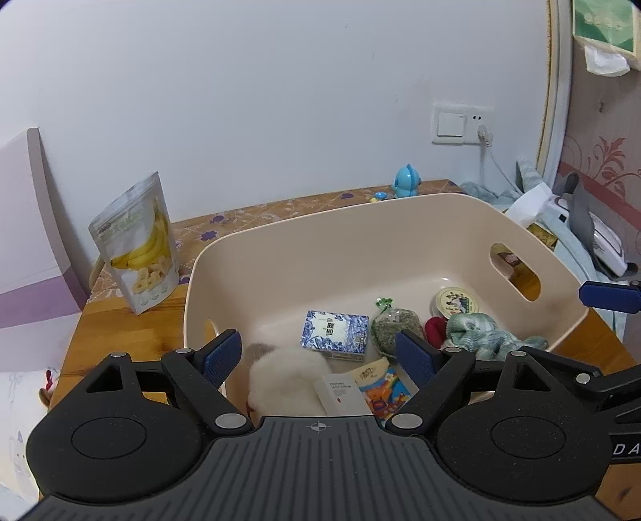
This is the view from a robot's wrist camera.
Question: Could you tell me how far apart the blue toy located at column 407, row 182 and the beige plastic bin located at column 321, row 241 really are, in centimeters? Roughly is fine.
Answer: Approximately 29 centimeters.

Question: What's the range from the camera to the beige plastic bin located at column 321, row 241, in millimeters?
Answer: About 290 millimeters.

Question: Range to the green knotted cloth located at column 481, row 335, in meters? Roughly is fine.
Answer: 0.20 meters.

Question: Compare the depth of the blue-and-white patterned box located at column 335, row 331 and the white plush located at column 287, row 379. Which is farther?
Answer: The blue-and-white patterned box sits farther back.

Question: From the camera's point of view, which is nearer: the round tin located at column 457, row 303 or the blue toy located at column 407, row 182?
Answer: That's the round tin.

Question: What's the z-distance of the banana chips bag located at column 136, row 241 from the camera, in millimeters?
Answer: 314 millimeters or so.

